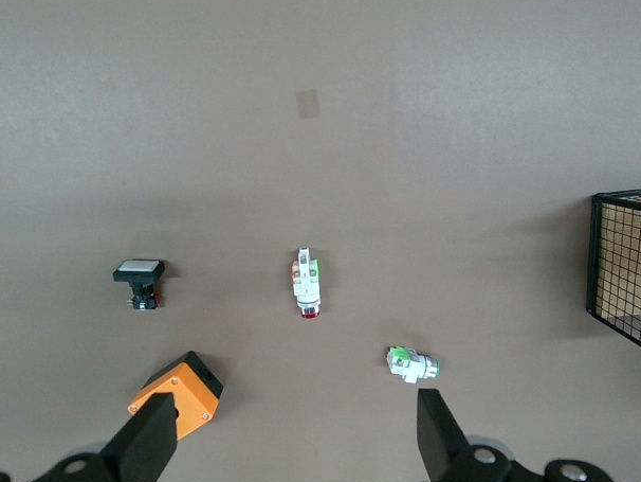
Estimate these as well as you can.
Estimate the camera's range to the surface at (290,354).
The surface at (290,354) sits 540 millimetres from the camera.
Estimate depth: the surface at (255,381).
Measured from the camera, the surface at (255,381) is 550 millimetres away.
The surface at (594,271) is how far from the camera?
The distance from the camera to the surface at (594,271) comes out to 506 millimetres.
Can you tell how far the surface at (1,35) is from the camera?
Looking through the camera, the surface at (1,35) is about 448 millimetres away.
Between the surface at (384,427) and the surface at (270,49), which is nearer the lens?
In the comparison between the surface at (270,49) and the surface at (384,427), the closer to the camera is the surface at (270,49).
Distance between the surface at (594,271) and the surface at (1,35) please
Going straight from the surface at (594,271) to the surface at (1,35) covers 740 millimetres.
